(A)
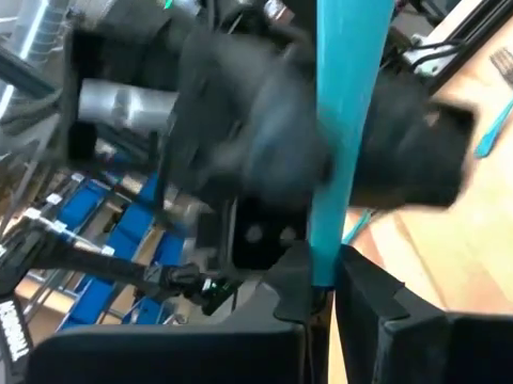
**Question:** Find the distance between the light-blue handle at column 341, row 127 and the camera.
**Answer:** 0.075 m

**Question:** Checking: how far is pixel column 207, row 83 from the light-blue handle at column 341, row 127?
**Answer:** 0.066 m

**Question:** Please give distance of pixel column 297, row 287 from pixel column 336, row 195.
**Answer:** 0.025 m

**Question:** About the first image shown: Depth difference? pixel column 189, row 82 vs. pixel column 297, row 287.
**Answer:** 0.053 m

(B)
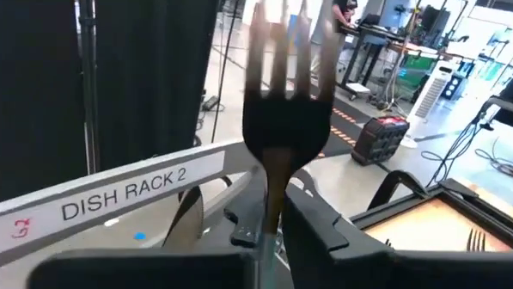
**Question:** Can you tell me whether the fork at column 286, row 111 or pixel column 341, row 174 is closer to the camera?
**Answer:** The fork at column 286, row 111

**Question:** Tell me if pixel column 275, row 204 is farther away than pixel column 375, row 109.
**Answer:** No

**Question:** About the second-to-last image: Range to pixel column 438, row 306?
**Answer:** 0.316 m

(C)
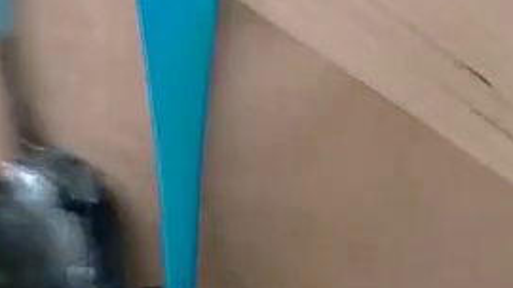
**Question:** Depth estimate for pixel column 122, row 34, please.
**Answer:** 0.127 m

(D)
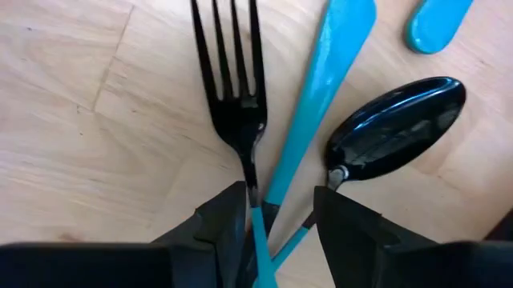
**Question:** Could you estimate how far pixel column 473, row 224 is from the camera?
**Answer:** 0.163 m

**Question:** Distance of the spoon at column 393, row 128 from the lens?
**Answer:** 0.112 m

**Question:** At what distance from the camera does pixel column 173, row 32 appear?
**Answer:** 0.105 m

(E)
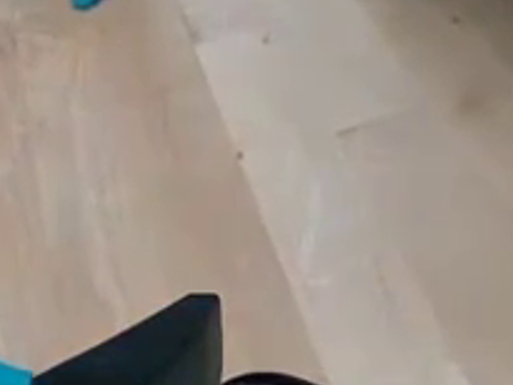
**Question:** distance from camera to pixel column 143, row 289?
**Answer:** 0.341 m

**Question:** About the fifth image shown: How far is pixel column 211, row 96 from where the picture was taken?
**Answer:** 0.413 m

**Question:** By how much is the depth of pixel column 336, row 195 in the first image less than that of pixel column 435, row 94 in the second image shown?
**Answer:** 2.952 m

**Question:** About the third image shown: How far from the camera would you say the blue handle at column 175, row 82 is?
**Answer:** 0.117 m

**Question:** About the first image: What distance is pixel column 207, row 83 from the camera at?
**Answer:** 0.125 m

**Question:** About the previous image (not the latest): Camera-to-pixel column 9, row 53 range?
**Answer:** 0.100 m

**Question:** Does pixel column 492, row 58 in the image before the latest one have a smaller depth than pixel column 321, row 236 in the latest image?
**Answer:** Yes

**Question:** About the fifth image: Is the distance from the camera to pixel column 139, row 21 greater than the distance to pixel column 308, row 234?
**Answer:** Yes

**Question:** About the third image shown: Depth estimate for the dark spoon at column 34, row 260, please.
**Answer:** 0.111 m

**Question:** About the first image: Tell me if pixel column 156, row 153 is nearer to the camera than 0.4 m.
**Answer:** Yes

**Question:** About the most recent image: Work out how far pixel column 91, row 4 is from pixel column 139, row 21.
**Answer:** 0.038 m

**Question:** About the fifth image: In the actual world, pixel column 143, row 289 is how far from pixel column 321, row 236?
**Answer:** 0.076 m

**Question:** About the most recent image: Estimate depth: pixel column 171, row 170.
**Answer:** 0.383 m

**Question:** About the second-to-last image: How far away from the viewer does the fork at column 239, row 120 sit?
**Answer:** 0.118 m

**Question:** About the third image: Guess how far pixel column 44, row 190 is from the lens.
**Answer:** 0.115 m

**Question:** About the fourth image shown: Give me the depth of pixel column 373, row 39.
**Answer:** 0.116 m

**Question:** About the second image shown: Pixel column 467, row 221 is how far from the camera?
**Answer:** 0.514 m

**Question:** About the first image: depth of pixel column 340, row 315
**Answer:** 0.084 m

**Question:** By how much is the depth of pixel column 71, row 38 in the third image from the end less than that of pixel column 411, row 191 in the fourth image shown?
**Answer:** 0.022 m

